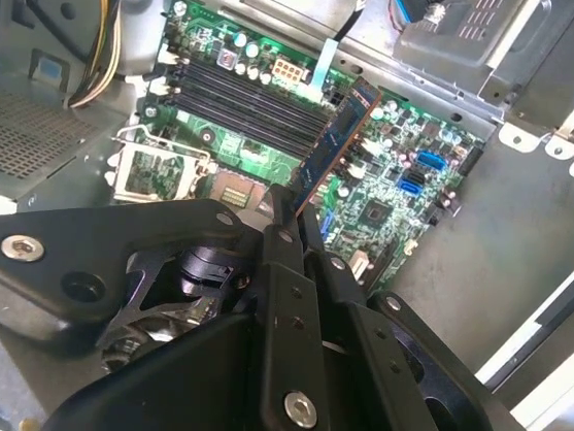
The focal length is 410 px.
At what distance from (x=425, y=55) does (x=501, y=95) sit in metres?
0.110

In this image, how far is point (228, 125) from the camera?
0.293 metres

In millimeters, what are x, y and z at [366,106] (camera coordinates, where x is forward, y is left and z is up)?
(141, -27, 37)

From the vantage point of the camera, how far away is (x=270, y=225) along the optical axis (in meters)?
0.131

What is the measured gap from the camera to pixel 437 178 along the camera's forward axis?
32.1 centimetres

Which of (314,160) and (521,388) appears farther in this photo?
(521,388)

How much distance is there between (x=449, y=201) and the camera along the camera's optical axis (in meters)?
0.323

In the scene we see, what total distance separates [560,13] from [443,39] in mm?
126

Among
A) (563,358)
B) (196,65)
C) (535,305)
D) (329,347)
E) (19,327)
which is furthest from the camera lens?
(196,65)

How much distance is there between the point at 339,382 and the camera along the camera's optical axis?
8.2 centimetres

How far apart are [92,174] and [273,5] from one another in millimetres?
165

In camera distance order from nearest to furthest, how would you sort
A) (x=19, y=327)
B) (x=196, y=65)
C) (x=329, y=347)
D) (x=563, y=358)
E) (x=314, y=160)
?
(x=19, y=327), (x=329, y=347), (x=314, y=160), (x=563, y=358), (x=196, y=65)

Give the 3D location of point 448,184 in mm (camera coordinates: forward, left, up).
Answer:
(323, -127, 25)

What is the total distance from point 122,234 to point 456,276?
0.863ft

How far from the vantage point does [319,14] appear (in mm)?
280

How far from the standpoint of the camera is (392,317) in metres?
0.111

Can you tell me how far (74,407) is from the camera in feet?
0.174

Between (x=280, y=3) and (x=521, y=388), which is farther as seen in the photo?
(x=280, y=3)

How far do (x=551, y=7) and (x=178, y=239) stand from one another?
30.6 cm

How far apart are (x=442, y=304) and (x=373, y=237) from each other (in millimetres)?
78

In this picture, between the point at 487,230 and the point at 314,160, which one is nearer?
the point at 314,160

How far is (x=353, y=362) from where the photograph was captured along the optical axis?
0.087 m

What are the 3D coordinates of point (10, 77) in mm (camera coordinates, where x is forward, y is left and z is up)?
(281, 196, 98)
